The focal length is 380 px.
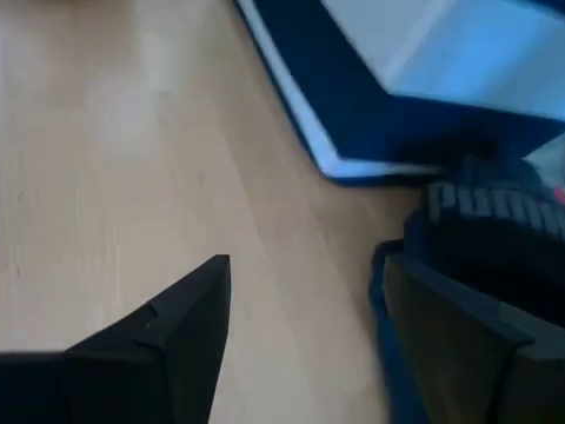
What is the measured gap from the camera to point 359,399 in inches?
8.13

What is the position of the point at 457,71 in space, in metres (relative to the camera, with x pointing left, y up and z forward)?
(-0.100, 0.081, 0.221)

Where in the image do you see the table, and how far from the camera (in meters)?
[300, 283], 0.237 meters

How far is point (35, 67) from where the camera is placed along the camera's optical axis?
0.261 m

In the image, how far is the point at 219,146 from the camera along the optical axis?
281mm

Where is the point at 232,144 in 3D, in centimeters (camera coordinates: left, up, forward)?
(3.8, 5.1, 28.8)

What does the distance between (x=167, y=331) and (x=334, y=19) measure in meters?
0.256

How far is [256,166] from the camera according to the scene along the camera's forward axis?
0.283 meters

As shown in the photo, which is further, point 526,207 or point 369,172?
point 369,172

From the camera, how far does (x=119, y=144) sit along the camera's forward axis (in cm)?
24.8

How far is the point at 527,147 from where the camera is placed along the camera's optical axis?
32.9cm

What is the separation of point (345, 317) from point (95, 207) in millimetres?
161

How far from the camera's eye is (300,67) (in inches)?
12.09

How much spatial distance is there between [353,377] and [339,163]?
144mm

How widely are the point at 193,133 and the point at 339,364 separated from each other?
7.29 inches

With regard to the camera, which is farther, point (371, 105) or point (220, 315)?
point (371, 105)

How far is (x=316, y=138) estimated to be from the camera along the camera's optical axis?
0.298 meters
